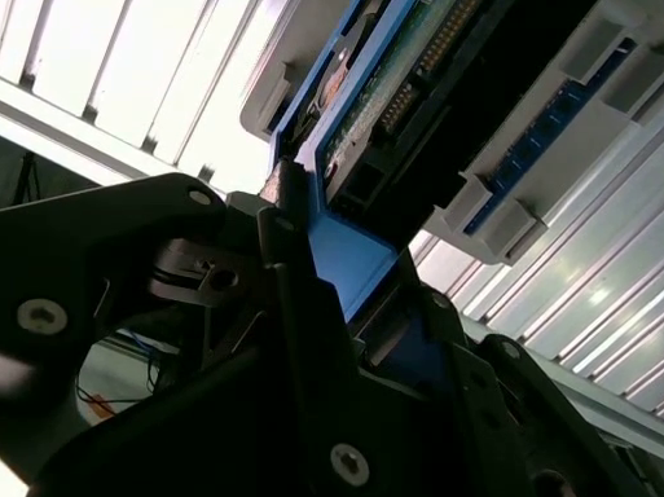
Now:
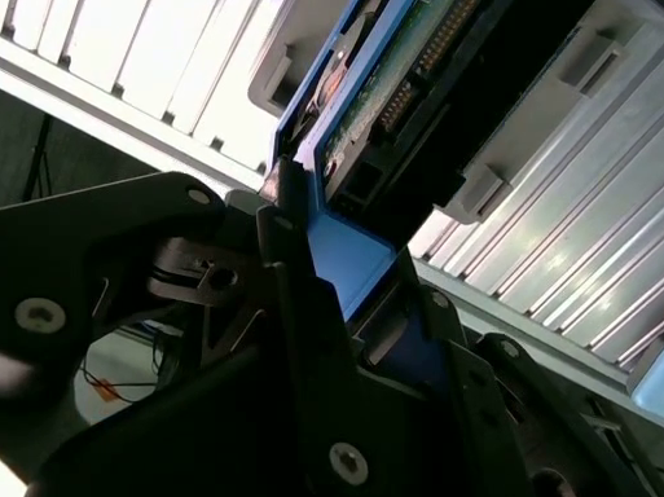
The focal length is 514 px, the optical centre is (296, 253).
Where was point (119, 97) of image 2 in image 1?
[92, 123]
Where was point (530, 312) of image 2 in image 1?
[559, 358]
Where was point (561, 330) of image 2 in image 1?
[593, 377]
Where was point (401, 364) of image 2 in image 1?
on the gripper
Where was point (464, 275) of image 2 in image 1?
[485, 318]
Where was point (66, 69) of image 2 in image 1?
[29, 90]
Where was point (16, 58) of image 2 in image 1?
out of view
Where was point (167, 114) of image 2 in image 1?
[148, 141]
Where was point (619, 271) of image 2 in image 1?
[661, 314]
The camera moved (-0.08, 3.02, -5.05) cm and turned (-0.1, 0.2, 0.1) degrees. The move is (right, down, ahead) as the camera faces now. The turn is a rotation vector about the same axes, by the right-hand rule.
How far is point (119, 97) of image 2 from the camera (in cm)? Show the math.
Same point in image 1: (92, 123)
Lens distortion: small
Corrected for the turn = (92, 123) rotated by (0.1, -0.2, -0.1) degrees = (90, 122)
Shift in x = 90 − 119 = -29 px
Pixels from centre = 90 − 296 = -206 px
Depth = (focal length × move right − pixels from centre × move ahead) ÷ shift = (514 × (-0.08) − (-206) × (-5.05)) ÷ (-29) = (-41.12 − 1040.3) ÷ (-29) = -1081.42 ÷ (-29) = 37.3 cm
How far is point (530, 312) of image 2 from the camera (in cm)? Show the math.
Same point in image 1: (559, 358)
Lens distortion: small
Corrected for the turn = (559, 358) rotated by (0.1, -0.2, -0.1) degrees = (557, 356)
Shift in y = 356 − 312 = 44 px
Pixels from centre = 356 − 253 = 103 px
Depth = (focal length × move down − pixels from centre × move ahead) ÷ shift = (514 × 3.02 − 103 × (-5.05)) ÷ 44 = (1552.28 − (-520.15)) ÷ 44 = 2072.43 ÷ 44 = 47.1 cm
